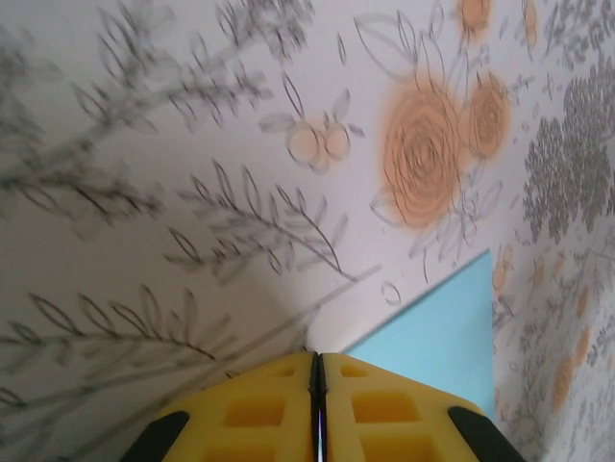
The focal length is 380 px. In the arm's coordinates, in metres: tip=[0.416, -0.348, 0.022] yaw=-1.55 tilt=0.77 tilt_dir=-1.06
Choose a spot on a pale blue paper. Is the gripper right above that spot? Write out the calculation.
Pale blue paper: at (436, 344)
Going straight down, the gripper lands at: (310, 364)
Error right in the picture ≈ 0.059 m
Error up in the picture ≈ -0.012 m (as if seen from straight overhead; perspective puts the point's pixel above the landing spot)
Picture right, in the arm's axes = (cos(yaw), sin(yaw)) = (cos(-1.55), sin(-1.55)) = (0.021, -1.000)
Picture up, in the arm's axes = (-sin(yaw), cos(yaw)) = (1.000, 0.021)
Move = error right · picture right + error up · picture up = 0.059 · (0.021, -1.000) + (-0.012) · (1.000, 0.021) = (-0.011, -0.059) m
Goal = tip + move = (0.416, -0.348) + (-0.011, -0.059) = (0.405, -0.407) m
Distance to move = √((-0.011)² + (-0.059)²) = 0.060 m
Lined up (within 0.02 m)? 0.060 ≥ 0.02, so no
